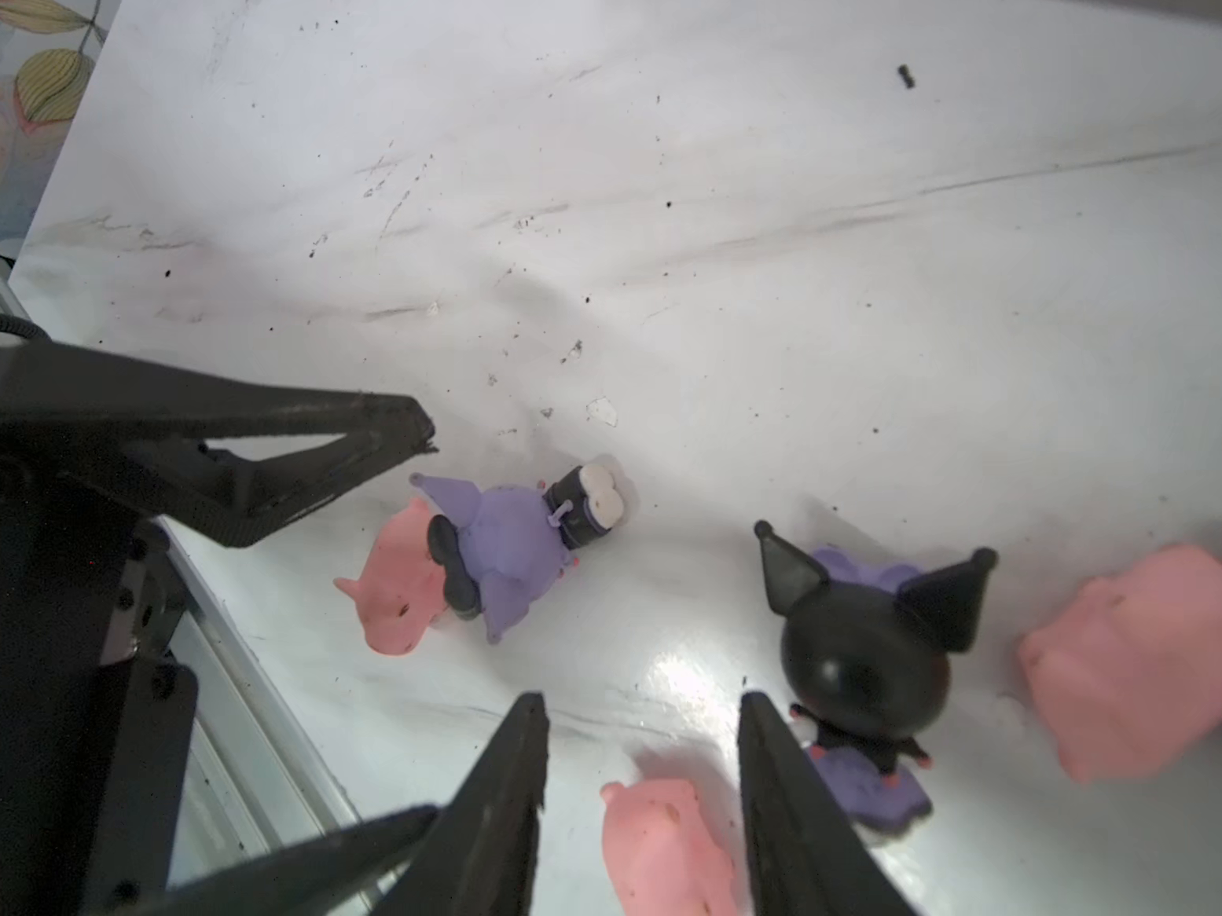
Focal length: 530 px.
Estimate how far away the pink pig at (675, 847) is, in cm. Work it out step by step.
Physical size ~ 3.1 cm
Endpoints: (604, 851), (717, 846)
Size in pixels = sqrt((717 - 604)**2 + (851 - 846)**2) = 113 px
Depth = focal length * physical size / size in pixels = 530 * 3.1 / 113 = 14.5 cm
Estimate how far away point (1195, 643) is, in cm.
9.7
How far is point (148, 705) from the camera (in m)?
0.121
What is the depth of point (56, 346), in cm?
11.1
